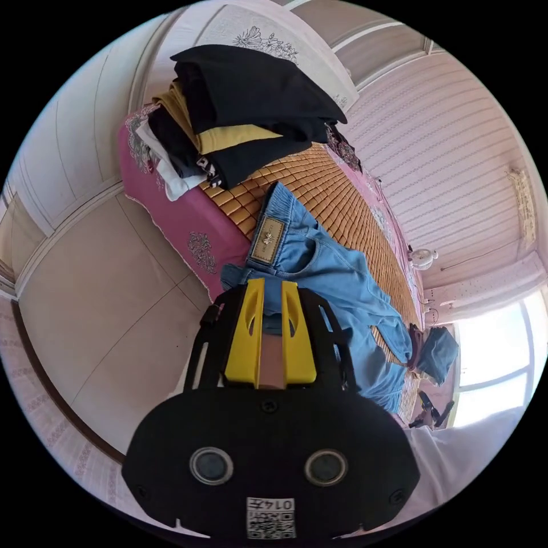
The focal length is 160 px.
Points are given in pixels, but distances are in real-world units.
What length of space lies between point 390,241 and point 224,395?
4.634 feet

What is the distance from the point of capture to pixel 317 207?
49.0cm

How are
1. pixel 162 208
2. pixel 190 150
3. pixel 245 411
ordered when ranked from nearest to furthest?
pixel 245 411, pixel 190 150, pixel 162 208

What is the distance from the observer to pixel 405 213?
1.708 m

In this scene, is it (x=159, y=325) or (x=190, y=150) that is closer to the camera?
(x=190, y=150)

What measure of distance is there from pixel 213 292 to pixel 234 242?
29.6 centimetres

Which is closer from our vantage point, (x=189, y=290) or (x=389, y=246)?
(x=189, y=290)

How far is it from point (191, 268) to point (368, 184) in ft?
5.527

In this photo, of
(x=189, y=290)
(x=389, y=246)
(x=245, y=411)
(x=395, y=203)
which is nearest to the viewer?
(x=245, y=411)

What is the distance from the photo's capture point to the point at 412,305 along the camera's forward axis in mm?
1080

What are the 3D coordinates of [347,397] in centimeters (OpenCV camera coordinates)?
(2.7, 4.4, 4.7)

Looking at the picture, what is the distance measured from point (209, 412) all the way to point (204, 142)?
31.4cm

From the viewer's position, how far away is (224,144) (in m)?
0.208

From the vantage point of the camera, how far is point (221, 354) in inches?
2.62

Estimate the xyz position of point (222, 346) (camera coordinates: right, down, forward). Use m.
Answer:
(-0.025, 0.032, 0.070)

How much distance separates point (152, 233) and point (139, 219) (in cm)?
12.8

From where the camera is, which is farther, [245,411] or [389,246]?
[389,246]

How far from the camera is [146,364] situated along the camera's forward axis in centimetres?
52.5

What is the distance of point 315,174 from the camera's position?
58.3cm

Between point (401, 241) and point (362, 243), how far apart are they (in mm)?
1241

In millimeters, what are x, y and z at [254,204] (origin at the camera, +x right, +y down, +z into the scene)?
(-48, -172, 341)

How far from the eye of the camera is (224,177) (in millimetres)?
255

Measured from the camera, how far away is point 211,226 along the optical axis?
0.320 metres
